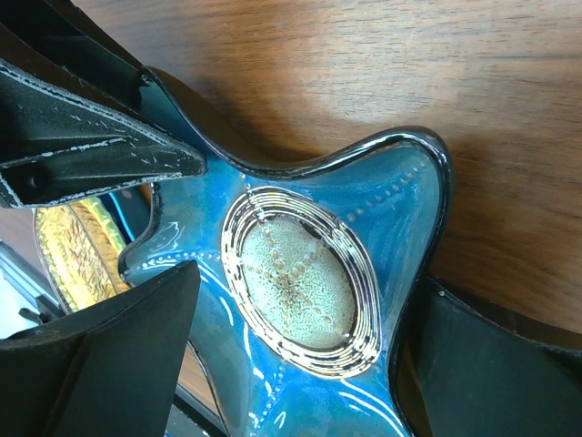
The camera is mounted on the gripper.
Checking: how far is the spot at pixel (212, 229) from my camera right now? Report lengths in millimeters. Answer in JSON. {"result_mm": 197}
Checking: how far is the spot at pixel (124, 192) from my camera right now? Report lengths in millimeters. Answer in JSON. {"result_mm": 242}
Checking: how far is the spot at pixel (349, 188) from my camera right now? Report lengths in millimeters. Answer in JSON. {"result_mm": 131}
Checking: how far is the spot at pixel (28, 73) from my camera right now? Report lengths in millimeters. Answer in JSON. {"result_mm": 120}
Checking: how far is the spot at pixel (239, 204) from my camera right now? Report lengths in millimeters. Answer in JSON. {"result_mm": 181}
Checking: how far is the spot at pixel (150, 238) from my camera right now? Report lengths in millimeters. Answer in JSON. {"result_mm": 211}
